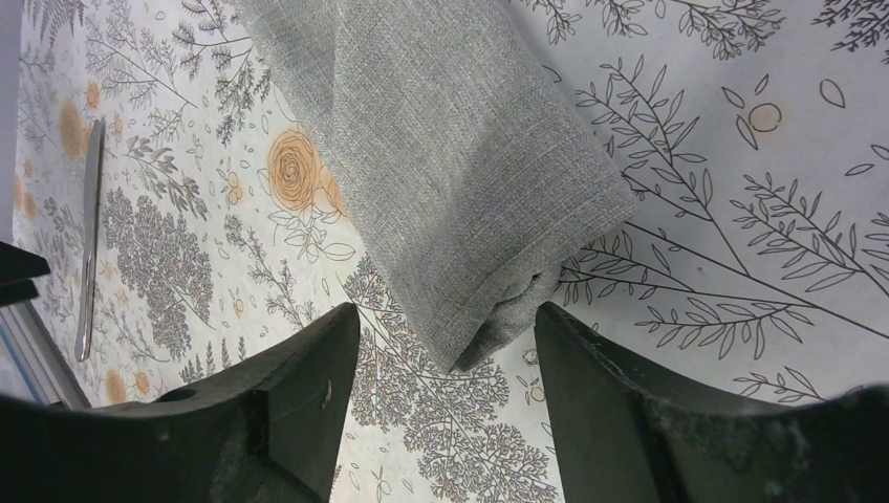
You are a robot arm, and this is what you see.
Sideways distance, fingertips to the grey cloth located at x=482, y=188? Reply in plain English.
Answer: 0.011 meters to the right.
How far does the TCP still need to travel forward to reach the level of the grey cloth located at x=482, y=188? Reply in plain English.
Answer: 0.025 meters forward.
